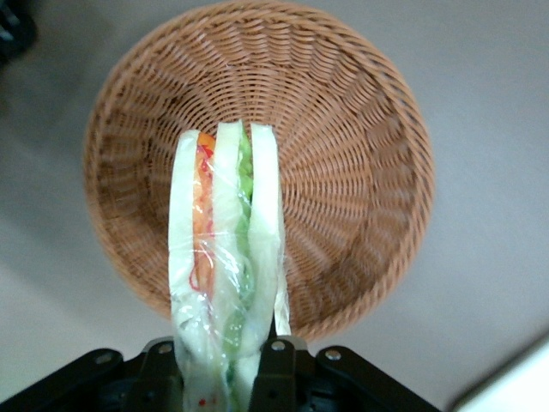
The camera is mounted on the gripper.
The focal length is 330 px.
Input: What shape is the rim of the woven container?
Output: Round, like a circle
Input: The round reddish-brown basket at [360, 164] — depth, in m?
Output: About 0.315 m
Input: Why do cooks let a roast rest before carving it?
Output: Resting lets the juices settle back into the meat so fewer run out when it's cut.
Input: How far is the wrapped sandwich at [226, 257] from where the picture was taken, in m?
Output: About 0.119 m
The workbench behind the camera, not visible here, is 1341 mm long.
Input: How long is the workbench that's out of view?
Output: The workbench is 1341 mm long.
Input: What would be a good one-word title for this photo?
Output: Lunchtime
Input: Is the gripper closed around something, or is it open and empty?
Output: Closed around something
